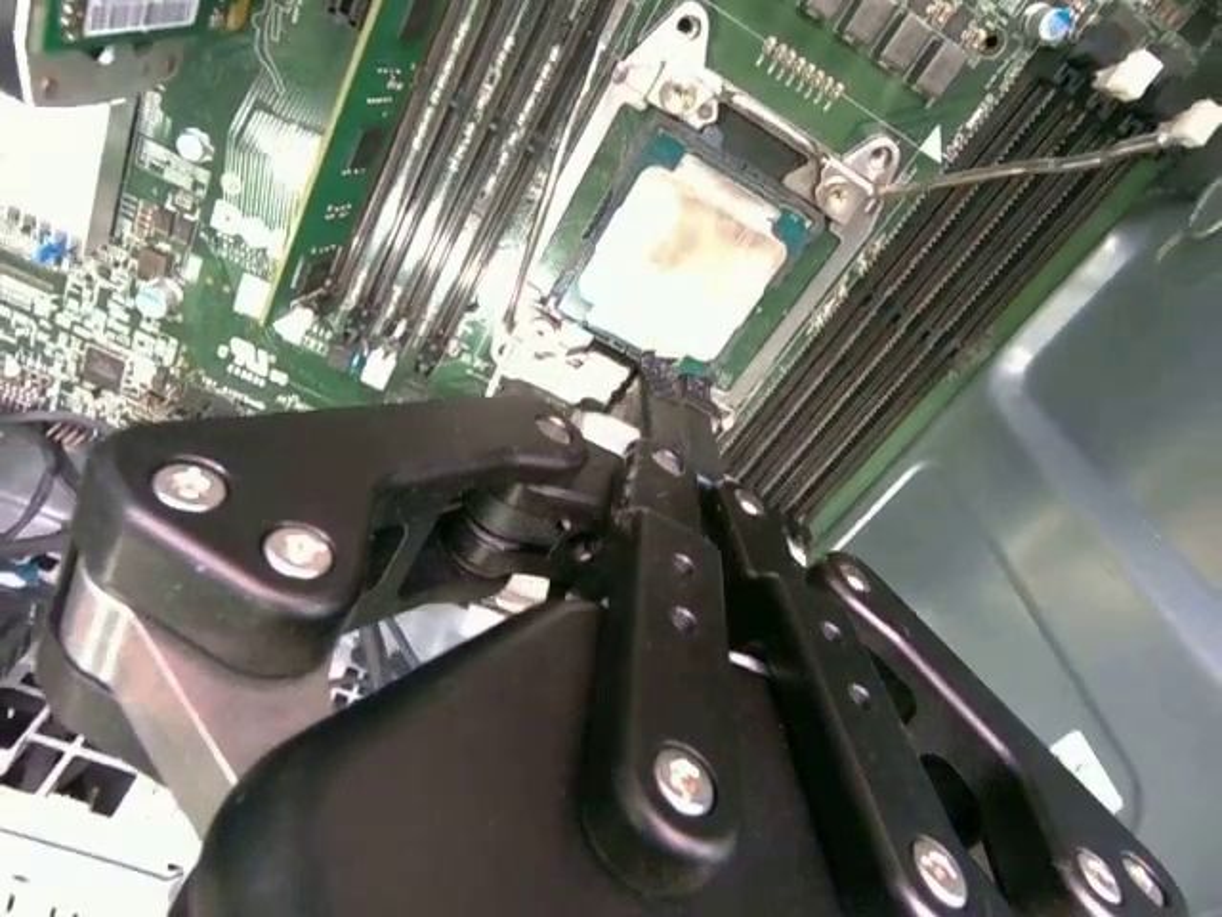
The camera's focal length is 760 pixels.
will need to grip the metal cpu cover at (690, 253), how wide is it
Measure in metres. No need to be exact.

roughly 0.04m

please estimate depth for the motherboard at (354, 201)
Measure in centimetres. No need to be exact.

18cm or so.

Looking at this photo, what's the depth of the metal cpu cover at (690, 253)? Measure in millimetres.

191mm, roughly.

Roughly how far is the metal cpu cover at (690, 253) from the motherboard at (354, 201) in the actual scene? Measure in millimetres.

They're about 83mm apart.

